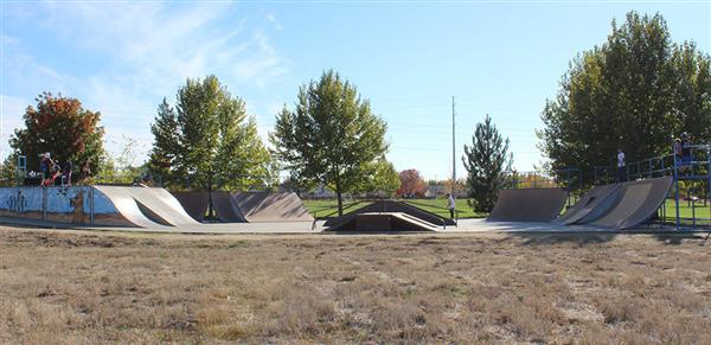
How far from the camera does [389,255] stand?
13000 mm

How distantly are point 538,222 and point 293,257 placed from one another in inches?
731

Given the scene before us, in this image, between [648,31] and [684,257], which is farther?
[648,31]

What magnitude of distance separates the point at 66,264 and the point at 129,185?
16.9 metres

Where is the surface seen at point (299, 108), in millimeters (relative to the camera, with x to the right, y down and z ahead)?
(-3348, -3806, 34438)

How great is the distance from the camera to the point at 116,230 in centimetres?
1994

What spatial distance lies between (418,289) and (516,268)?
122 inches

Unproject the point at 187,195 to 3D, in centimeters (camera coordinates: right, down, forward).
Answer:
(-901, 121, 3109)

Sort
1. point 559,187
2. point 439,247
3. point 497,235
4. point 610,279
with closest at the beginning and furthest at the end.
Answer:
point 610,279 < point 439,247 < point 497,235 < point 559,187

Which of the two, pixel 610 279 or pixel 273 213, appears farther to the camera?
pixel 273 213

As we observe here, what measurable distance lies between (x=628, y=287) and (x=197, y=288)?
6248mm

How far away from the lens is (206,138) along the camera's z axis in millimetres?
34188

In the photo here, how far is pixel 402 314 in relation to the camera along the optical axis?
6516mm

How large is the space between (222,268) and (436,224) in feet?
49.7

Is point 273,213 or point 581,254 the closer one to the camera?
point 581,254

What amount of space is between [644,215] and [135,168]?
106 ft

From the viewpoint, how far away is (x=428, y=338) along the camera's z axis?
18.5 feet

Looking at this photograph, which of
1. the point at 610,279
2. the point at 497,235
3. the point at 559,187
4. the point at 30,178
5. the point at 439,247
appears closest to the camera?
the point at 610,279

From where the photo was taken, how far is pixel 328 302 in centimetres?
720

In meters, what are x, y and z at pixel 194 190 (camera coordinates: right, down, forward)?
(-9.92, 1.10, 35.75)

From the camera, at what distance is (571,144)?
3167cm

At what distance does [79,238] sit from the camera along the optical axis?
1667cm

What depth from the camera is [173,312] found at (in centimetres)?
667
